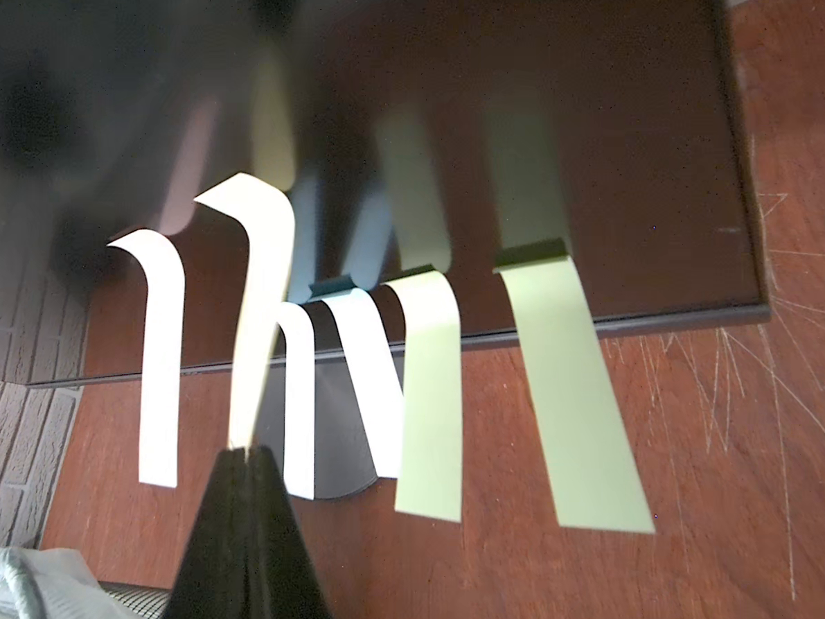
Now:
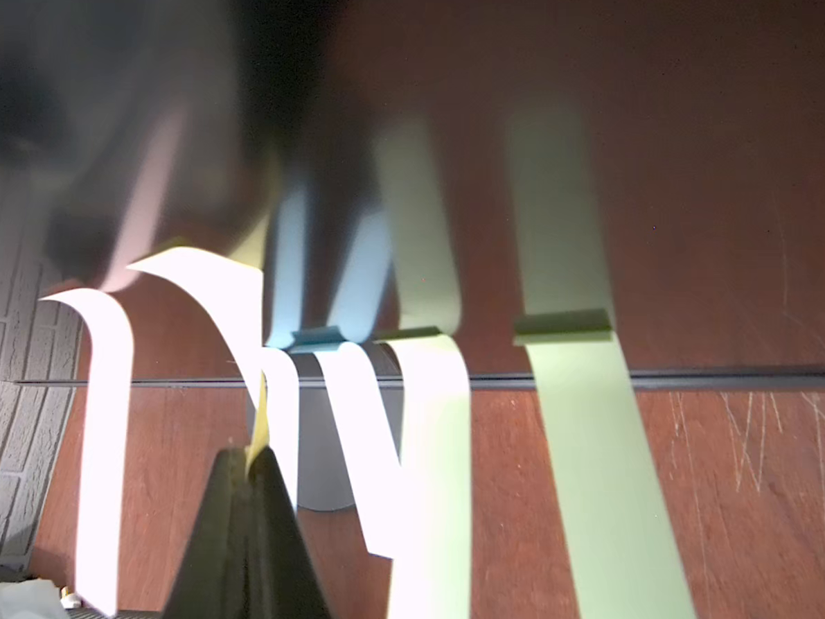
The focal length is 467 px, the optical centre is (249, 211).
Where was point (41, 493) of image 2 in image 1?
[44, 506]
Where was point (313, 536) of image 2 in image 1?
[315, 529]
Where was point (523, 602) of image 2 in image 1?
[519, 569]
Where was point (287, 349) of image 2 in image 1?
[305, 303]
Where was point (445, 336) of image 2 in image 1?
[439, 273]
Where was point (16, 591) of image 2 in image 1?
[47, 556]
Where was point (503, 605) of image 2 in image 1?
[501, 574]
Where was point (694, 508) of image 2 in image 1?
[670, 471]
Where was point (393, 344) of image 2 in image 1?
[396, 286]
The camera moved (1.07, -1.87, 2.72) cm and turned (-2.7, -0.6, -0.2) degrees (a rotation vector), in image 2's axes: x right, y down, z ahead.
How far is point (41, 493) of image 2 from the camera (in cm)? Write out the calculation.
Same point in image 1: (44, 506)
Lens distortion: small, but non-square pixels can throw off triangulation
Depth ≈ 80.1 cm
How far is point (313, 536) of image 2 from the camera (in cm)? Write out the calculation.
Same point in image 1: (315, 529)
Lens distortion: small, but non-square pixels can throw off triangulation
Depth ≈ 39.6 cm
